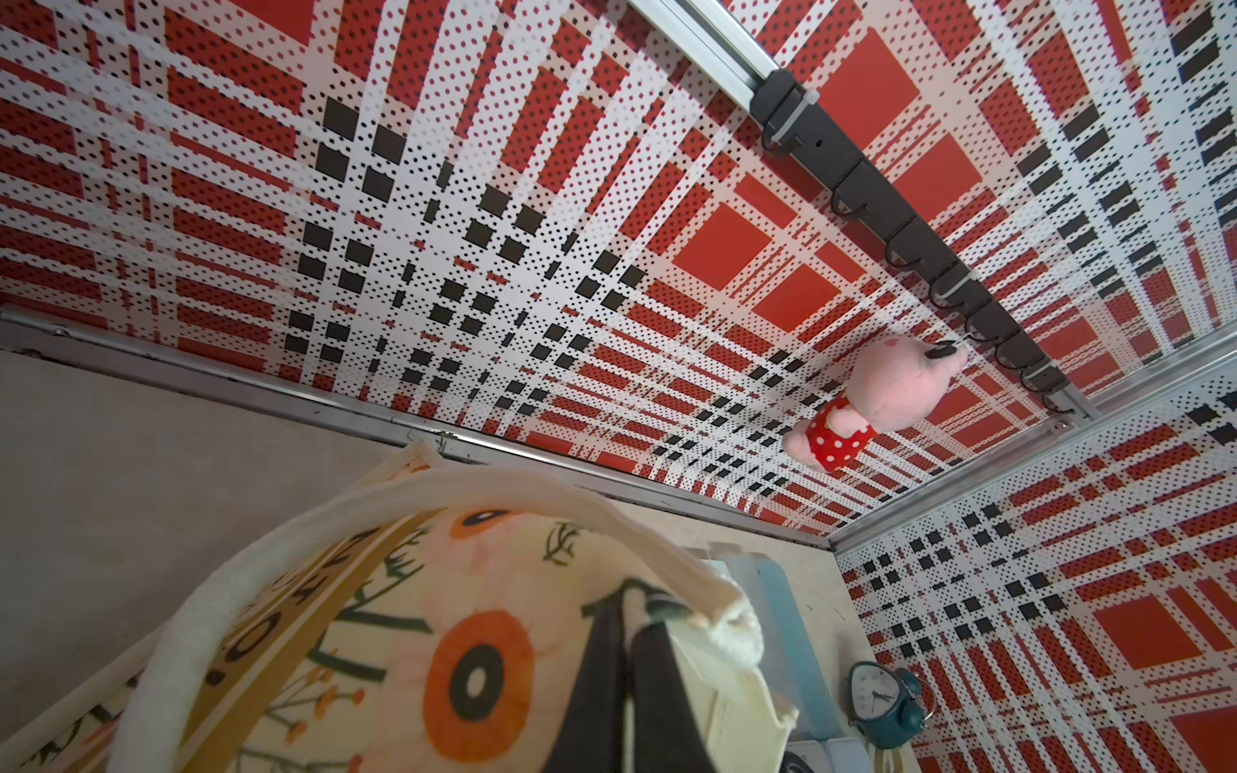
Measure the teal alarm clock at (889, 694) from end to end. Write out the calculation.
True span: about 10.8 cm
Edges: (856, 724), (914, 674)
Span in pixels = sqrt((914 - 856)^2 + (724 - 674)^2) = 77 px
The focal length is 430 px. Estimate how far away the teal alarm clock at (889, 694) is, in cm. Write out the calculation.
Depth = focal length * true span / span in pixels = 430 * 10.8 / 77 = 60.3 cm
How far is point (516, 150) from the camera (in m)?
0.327
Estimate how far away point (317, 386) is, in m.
0.479
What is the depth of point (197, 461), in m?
0.361
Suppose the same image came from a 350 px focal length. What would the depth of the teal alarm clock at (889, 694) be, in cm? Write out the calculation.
Depth = focal length * true span / span in pixels = 350 * 10.8 / 77 = 49.1 cm
